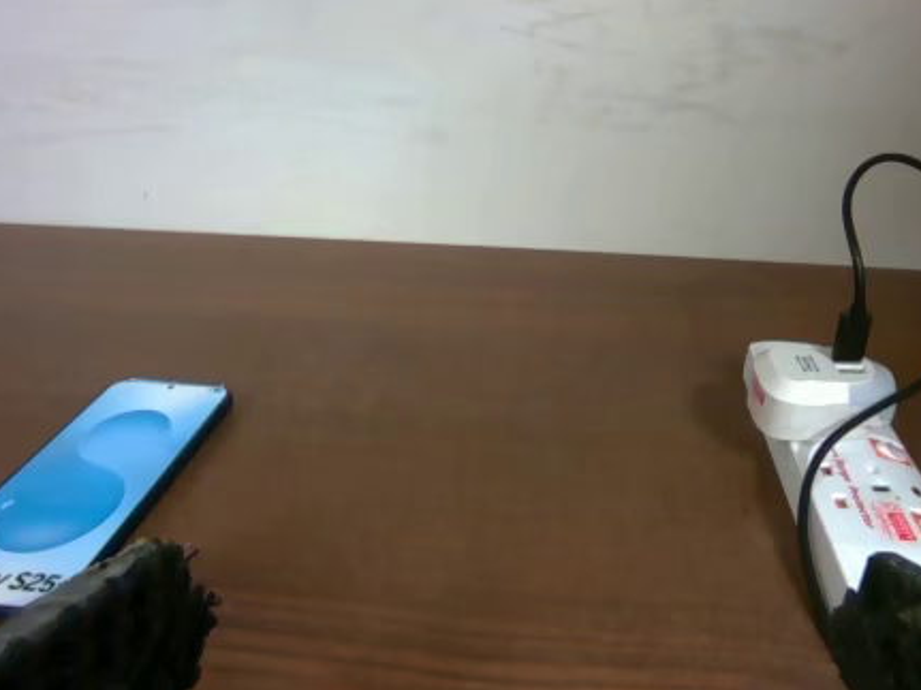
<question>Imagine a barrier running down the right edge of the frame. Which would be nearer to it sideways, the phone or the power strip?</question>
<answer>The power strip</answer>
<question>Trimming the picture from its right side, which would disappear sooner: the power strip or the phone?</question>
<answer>The power strip</answer>
